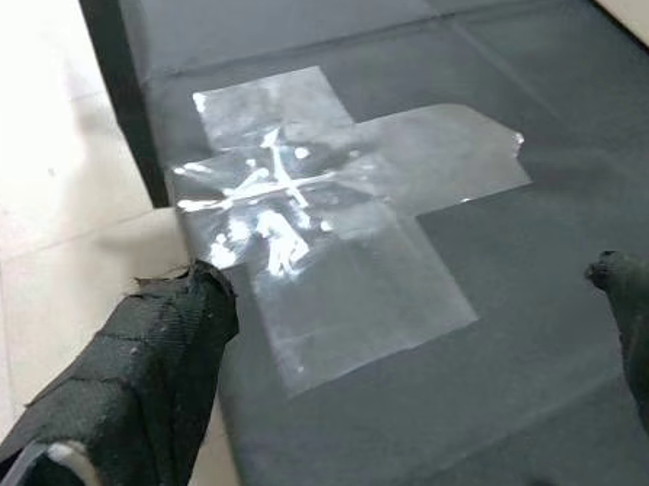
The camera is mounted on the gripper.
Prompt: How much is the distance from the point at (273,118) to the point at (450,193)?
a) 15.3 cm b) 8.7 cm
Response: b)

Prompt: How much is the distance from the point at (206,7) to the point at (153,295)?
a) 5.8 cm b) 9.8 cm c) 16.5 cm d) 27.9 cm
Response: d)

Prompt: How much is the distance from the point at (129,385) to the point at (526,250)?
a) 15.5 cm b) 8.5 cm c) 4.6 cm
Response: a)

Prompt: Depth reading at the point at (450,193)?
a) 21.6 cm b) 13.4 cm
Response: a)

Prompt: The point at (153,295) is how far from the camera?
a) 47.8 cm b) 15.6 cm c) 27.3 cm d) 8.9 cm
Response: d)

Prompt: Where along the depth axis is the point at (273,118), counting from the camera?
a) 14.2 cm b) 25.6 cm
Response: b)

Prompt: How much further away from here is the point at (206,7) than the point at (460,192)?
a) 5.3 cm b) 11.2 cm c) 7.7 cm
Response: b)

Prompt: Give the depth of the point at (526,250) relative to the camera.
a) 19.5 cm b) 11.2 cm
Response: a)

